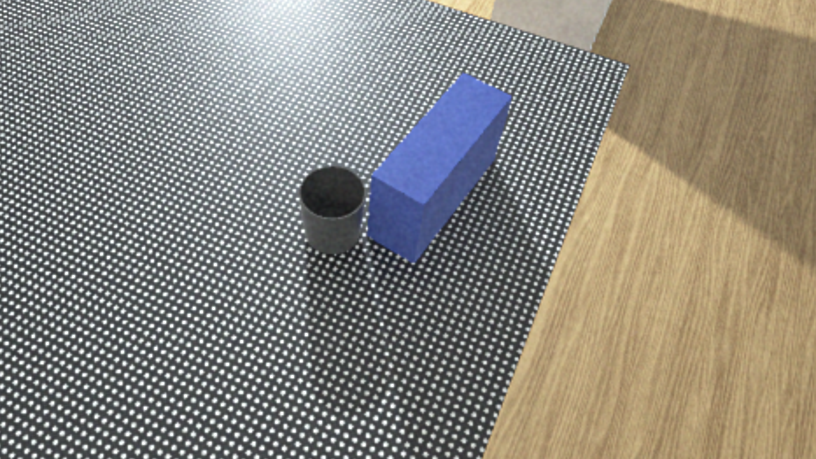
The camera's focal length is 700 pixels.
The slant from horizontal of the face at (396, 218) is 90°.
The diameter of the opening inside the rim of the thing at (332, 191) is 7.4 cm.
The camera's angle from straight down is 34°.
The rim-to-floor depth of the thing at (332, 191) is 7.8 cm.
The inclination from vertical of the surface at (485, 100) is 90°.
